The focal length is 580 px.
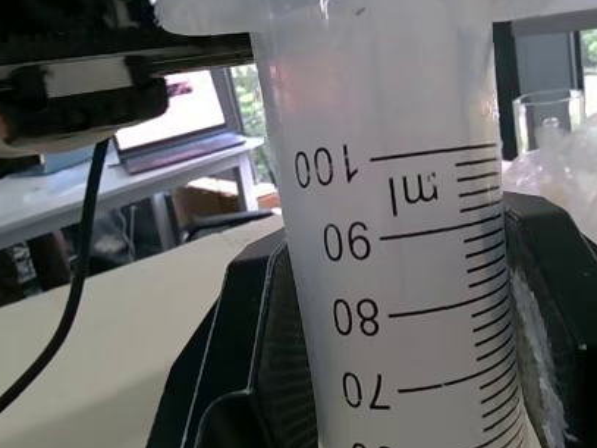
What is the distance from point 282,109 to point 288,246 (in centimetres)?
1.8

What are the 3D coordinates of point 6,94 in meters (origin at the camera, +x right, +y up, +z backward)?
(-0.064, 0.029, -0.132)

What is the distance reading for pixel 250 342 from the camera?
67mm

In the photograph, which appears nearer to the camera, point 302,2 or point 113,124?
point 302,2

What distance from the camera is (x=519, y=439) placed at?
8.2 centimetres

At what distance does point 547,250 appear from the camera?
69 mm

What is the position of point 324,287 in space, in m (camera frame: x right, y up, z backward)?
(0.004, -0.008, -0.076)

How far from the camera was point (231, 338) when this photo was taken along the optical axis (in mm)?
68

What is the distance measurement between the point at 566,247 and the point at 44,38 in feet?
0.357

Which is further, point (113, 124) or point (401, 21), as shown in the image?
point (113, 124)

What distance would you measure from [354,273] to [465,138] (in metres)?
0.022

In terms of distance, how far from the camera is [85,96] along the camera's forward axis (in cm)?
13.1

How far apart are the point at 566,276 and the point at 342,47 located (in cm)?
3.8

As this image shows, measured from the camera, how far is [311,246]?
3.00 inches

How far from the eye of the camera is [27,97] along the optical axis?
0.128 metres

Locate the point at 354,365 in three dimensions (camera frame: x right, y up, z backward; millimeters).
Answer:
(7, -19, -77)

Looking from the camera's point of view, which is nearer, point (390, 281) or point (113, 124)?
point (390, 281)

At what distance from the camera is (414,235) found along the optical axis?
0.072 m

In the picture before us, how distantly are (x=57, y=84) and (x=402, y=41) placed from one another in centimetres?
8.8

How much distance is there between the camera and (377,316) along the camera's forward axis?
7.5cm
